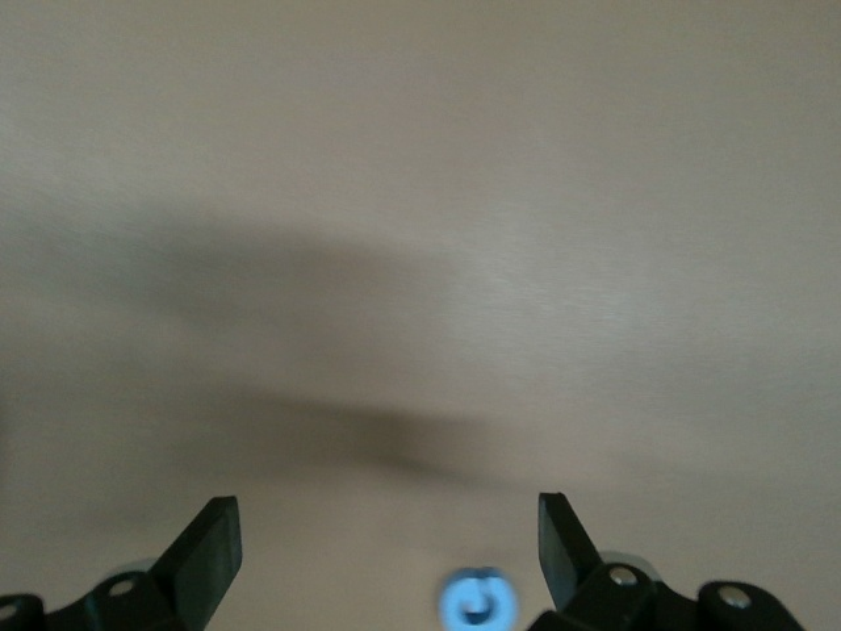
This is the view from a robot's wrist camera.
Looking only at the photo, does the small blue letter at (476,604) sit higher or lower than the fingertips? lower
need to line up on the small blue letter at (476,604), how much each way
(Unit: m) 0.035 metres to the right and 0.072 metres down
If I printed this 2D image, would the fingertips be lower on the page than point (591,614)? no
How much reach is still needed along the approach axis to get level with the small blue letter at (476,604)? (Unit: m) ~0.050 metres
